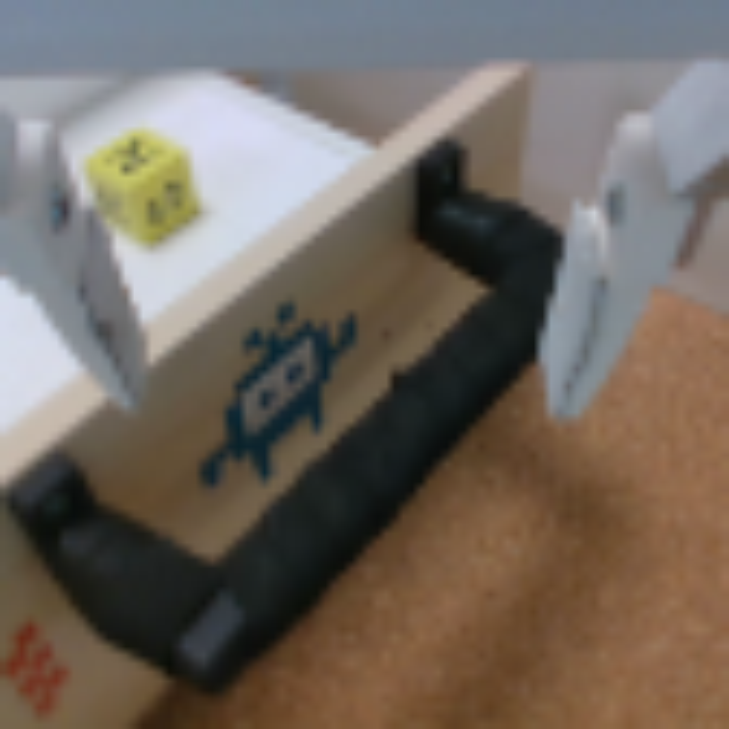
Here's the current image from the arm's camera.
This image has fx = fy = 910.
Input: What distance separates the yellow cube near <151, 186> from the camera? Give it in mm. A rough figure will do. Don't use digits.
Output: four hundred fifty-six millimetres
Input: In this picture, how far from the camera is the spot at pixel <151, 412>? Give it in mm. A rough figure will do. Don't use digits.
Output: two hundred ninety-nine millimetres
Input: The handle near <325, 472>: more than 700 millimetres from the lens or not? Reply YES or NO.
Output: NO
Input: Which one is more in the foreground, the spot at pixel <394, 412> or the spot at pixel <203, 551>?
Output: the spot at pixel <394, 412>
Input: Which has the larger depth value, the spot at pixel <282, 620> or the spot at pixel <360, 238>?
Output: the spot at pixel <360, 238>
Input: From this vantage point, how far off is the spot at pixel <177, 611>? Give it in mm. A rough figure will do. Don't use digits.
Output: two hundred fifty-nine millimetres
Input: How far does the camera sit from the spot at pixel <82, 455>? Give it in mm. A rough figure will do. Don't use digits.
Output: two hundred eighty millimetres
